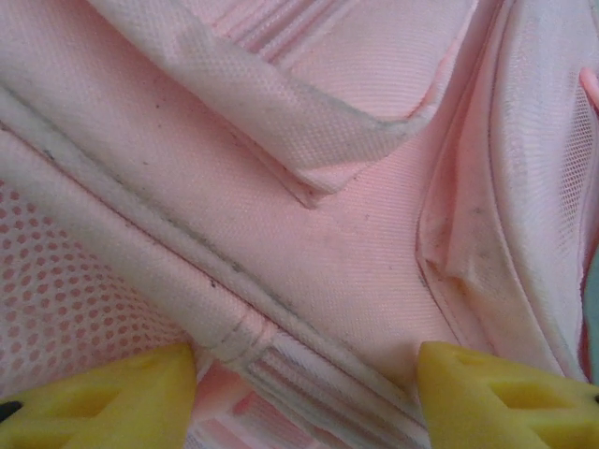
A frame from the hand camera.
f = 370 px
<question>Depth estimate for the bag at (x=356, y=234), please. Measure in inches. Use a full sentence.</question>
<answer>The estimated depth of the bag at (x=356, y=234) from the camera is 3.8 inches.</answer>
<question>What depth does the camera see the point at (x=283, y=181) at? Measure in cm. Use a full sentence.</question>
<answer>In this image, the depth of the point at (x=283, y=181) is roughly 8.5 centimeters.</answer>
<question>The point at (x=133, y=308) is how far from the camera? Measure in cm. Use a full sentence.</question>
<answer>The range from the camera to the point at (x=133, y=308) is 8.6 centimeters.</answer>
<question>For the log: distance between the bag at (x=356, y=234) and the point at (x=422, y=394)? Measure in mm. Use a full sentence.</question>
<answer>The bag at (x=356, y=234) and the point at (x=422, y=394) sit about 43 millimeters from each other.</answer>
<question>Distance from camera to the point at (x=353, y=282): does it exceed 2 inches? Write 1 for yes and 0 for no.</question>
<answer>1</answer>
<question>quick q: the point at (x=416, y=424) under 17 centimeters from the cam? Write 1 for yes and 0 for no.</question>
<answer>1</answer>
